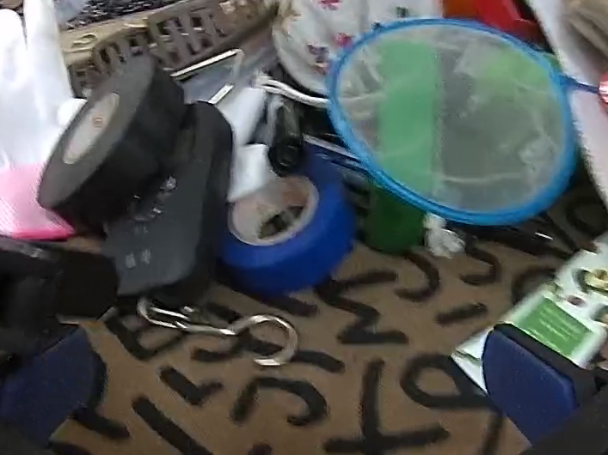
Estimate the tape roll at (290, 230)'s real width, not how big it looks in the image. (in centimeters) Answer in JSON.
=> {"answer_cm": 5.2}
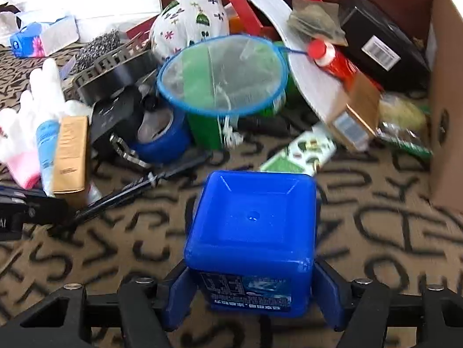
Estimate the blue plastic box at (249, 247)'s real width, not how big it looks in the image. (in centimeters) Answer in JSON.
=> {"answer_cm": 4.8}
